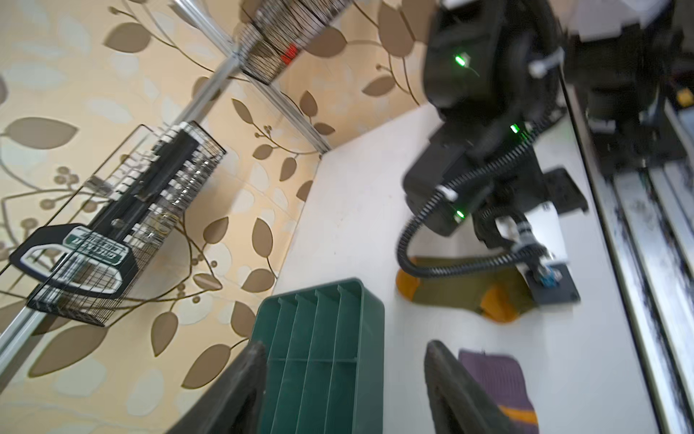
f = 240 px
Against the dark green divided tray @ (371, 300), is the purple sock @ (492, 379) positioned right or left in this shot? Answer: Right.
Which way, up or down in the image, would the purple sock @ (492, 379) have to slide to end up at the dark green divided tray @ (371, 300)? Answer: Up.
